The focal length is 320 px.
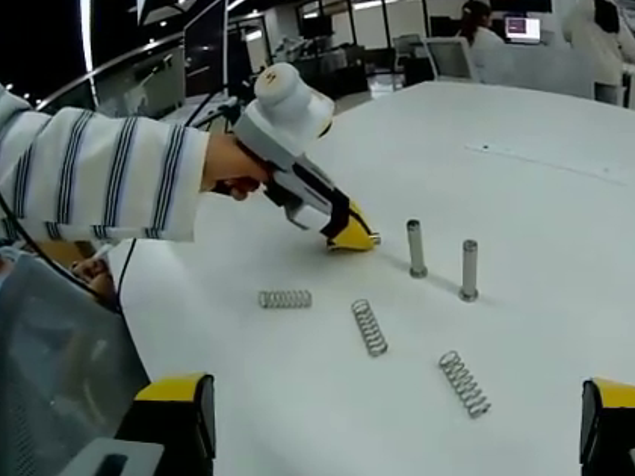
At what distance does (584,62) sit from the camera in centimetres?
75.7

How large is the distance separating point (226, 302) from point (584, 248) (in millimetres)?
390

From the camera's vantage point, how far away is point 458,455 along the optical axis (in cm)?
15.2

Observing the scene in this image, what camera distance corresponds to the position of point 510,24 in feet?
7.885

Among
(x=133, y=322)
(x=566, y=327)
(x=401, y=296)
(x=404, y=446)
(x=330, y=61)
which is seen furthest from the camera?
(x=330, y=61)

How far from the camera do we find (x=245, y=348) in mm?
278

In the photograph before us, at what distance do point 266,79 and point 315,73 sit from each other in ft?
16.181

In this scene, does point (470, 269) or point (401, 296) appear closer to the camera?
point (470, 269)

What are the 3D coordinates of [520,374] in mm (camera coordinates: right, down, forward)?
(140, 99, 179)

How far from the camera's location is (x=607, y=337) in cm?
16.6

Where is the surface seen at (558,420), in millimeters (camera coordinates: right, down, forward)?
(149, 123, 139)

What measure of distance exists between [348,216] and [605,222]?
306 millimetres

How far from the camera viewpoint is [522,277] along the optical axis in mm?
248

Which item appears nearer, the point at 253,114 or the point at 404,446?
the point at 404,446

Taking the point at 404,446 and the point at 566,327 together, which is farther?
the point at 566,327

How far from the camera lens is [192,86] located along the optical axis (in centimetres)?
76.5

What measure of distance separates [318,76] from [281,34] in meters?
1.705

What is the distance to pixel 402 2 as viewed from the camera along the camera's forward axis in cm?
418.3

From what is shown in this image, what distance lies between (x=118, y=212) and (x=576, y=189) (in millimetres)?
542

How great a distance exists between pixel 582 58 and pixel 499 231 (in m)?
1.125

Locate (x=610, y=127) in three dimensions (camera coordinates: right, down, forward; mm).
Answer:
(652, -271, 474)

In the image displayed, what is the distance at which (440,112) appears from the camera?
0.721 meters

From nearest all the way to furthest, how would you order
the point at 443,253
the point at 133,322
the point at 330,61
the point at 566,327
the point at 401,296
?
the point at 566,327 → the point at 401,296 → the point at 443,253 → the point at 133,322 → the point at 330,61
